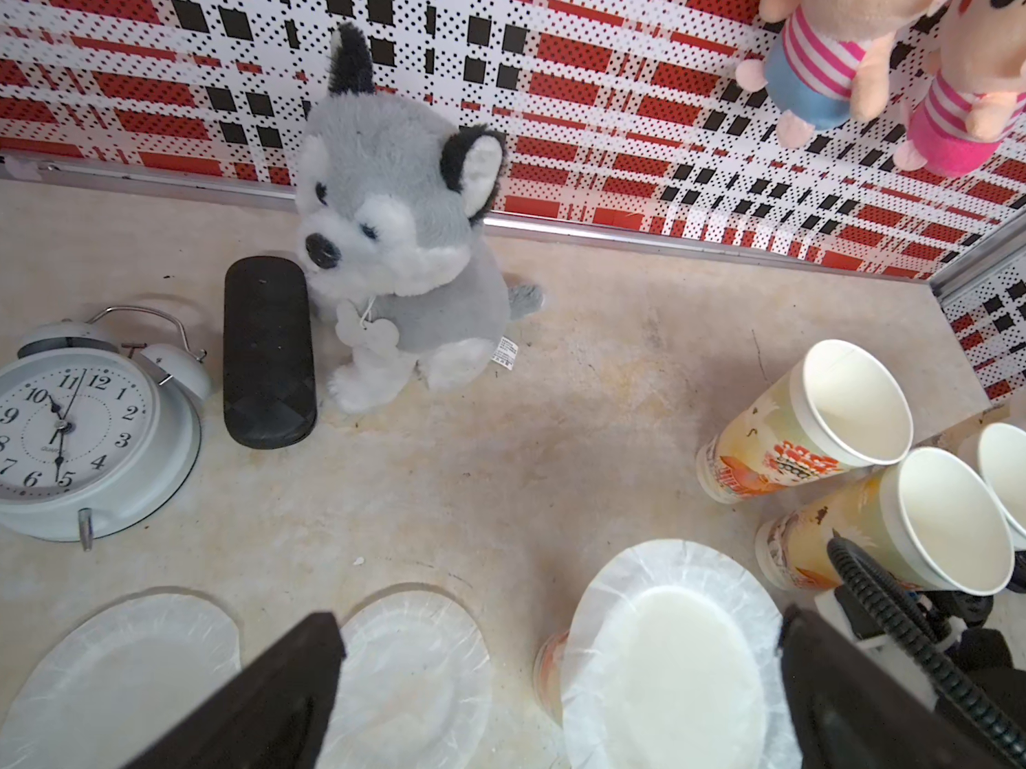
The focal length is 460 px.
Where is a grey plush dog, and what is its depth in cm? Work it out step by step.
Location: (392, 237)
Edge pixels: (298, 230), (500, 187)
Size in pixels = sqrt((500 - 298)**2 + (230 - 187)**2) = 207 px
Physical size ~ 11.9 cm
Distance from the camera = focal length * physical size / size in pixels = 460 * 11.9 / 207 = 26.4 cm
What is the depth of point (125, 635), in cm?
29.2
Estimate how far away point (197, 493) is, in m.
0.338
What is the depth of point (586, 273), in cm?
53.6
